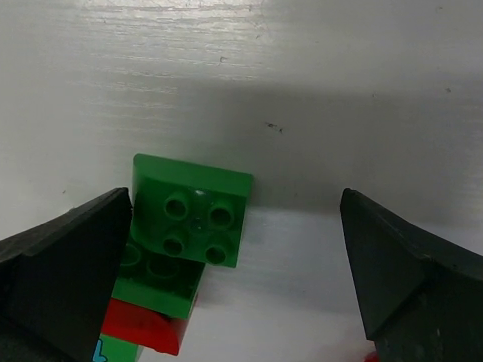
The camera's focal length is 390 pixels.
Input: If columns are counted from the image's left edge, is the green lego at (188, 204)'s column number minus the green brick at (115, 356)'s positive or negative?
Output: Positive.
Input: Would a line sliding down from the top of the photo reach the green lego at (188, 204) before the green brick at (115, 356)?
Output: Yes.
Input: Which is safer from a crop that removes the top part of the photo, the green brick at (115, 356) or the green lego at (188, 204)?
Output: The green brick.
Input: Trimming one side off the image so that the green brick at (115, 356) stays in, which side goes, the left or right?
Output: Right.
